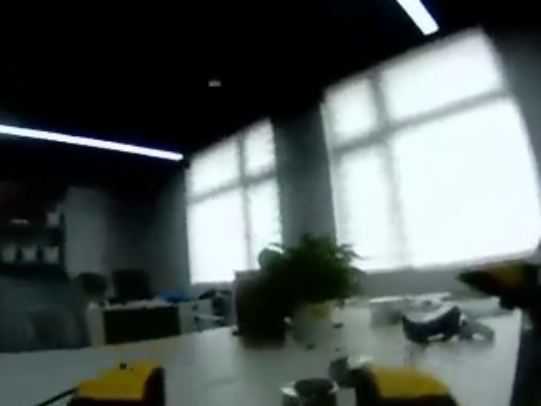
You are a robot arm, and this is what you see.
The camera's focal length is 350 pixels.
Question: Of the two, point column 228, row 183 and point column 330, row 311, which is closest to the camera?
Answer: Point column 330, row 311.

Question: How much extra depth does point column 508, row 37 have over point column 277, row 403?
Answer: 59.7 inches.

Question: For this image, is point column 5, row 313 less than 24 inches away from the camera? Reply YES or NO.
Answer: NO.

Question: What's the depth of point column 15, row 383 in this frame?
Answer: 21.6 inches.

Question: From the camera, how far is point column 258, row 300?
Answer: 50.8 inches.

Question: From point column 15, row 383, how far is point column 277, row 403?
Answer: 23.3 inches.

